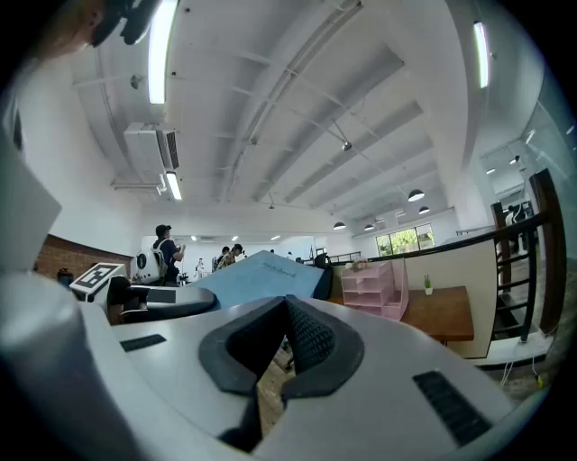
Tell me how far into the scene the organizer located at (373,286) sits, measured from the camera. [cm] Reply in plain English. From the viewpoint of this photo, the organizer located at (373,286) is 62.8 centimetres away.
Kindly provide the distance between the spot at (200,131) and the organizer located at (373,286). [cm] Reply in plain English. The segment joining the spot at (200,131) and the organizer located at (373,286) has a length of 337.4 centimetres.
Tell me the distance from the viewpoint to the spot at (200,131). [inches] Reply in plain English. The spot at (200,131) is at a depth of 80.4 inches.
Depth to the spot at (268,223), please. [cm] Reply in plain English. The z-distance from the camera to the spot at (268,223) is 554.3 centimetres.
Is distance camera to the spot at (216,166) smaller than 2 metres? no
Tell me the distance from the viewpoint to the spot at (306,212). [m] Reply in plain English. The spot at (306,212) appears at a camera distance of 6.176 metres.
